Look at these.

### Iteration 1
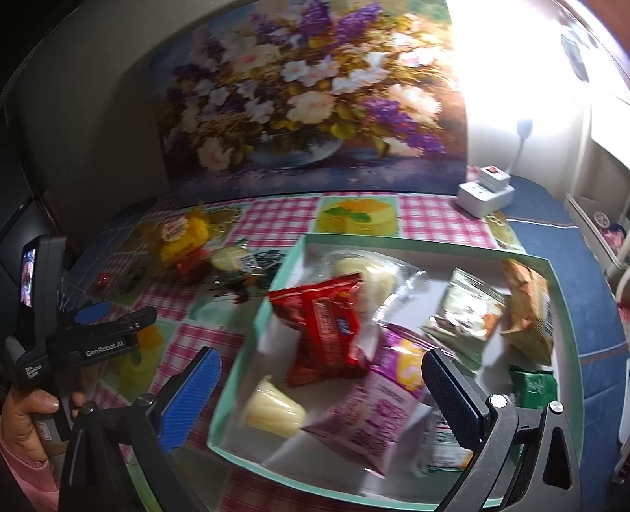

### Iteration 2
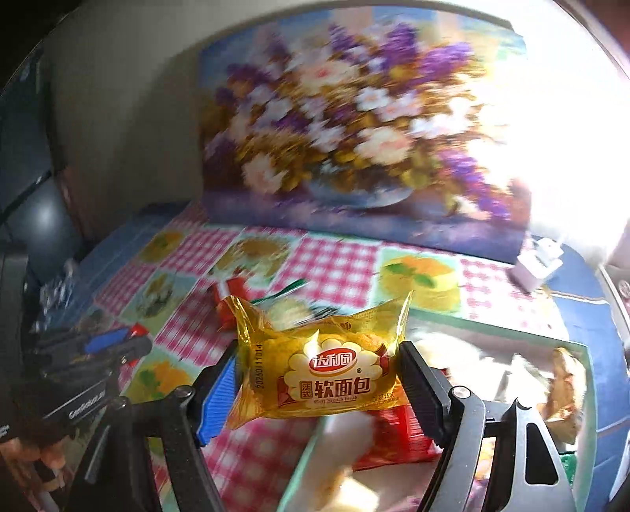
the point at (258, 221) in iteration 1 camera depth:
0.37 metres
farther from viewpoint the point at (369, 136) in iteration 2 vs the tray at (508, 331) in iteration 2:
the point at (369, 136) in iteration 2
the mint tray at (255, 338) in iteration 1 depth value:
0.20 metres
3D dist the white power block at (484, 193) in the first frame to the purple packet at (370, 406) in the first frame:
0.33 metres
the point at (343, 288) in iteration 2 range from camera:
0.30 metres
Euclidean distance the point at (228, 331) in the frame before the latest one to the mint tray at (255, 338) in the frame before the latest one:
0.06 metres
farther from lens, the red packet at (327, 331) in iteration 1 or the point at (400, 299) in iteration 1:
the point at (400, 299) in iteration 1
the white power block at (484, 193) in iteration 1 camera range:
0.28 metres
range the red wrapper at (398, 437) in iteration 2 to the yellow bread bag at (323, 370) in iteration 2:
0.09 metres
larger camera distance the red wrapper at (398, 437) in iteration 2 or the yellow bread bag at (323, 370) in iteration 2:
the red wrapper
